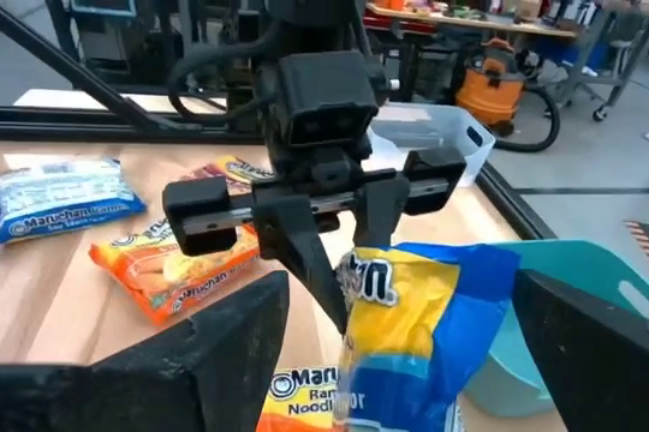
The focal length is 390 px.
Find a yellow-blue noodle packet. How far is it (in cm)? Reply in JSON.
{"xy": [426, 292], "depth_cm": 10.6}
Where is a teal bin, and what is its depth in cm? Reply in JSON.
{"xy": [506, 390], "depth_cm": 28.7}
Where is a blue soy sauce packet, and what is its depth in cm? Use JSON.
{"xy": [54, 198], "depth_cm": 40.4}
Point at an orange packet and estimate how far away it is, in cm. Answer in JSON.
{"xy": [166, 277], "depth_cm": 34.4}
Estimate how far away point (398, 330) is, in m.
0.104
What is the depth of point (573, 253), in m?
0.412
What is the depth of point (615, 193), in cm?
242.0
